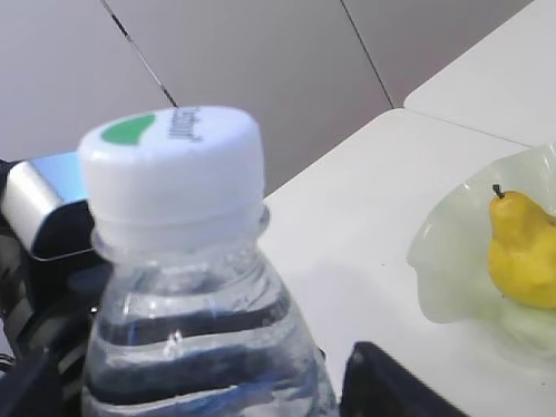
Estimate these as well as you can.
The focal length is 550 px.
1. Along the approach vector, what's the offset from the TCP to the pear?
about 0.259m
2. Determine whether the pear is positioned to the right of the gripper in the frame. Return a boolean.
true
